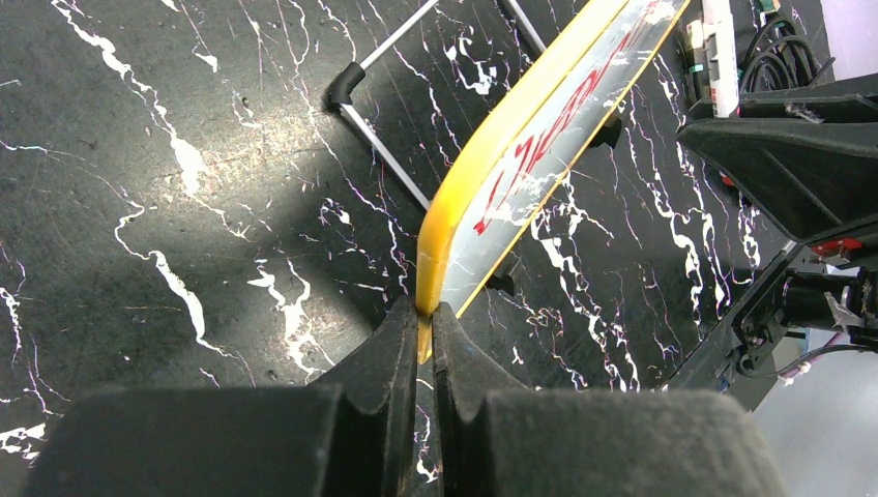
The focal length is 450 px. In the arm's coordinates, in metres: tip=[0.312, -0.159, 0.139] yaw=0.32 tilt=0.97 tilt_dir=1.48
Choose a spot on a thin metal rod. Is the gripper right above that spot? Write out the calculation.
Thin metal rod: pixel (349, 109)
Going straight down, the gripper lands at: (319, 280)
Gap right in the picture ≈ 0.017 m
Gap up in the picture ≈ 0.098 m
Picture right, in the arm's axes = (cos(yaw), sin(yaw)) = (cos(0.32), sin(0.32)) = (0.949, 0.315)
Picture up, in the arm's axes = (-sin(yaw), cos(yaw)) = (-0.315, 0.949)
Move = gap right * picture right + gap up * picture up = 0.017 * (0.949, 0.315) + 0.098 * (-0.315, 0.949) = (-0.015, 0.098) m
Goal = tip + move = (0.312, -0.159) + (-0.015, 0.098) = (0.297, -0.061) m
Distance to move = sqrt((-0.015)^2 + 0.098^2) = 0.099 m
Lined up (within 0.02 m)? 0.099 >= 0.02, so no
